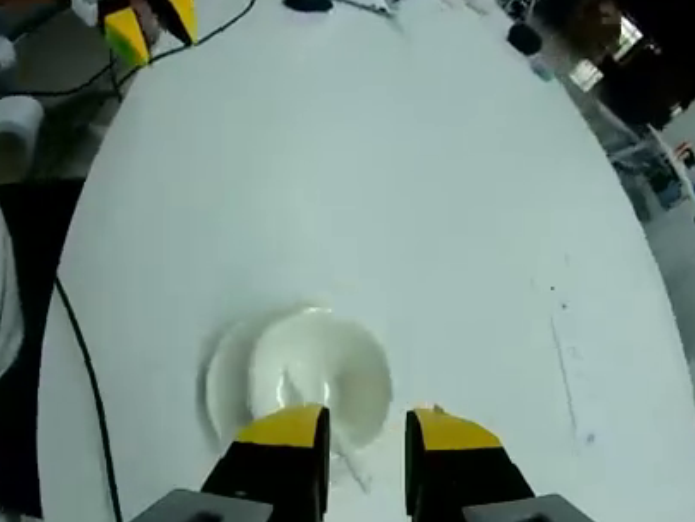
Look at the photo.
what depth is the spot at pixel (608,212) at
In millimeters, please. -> 692
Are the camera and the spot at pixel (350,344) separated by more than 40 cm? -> no
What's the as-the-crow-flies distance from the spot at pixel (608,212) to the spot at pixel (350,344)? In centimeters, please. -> 77.1
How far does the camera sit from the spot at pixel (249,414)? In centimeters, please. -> 24.6
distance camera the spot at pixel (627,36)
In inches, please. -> 130.9
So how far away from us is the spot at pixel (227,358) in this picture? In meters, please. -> 0.257
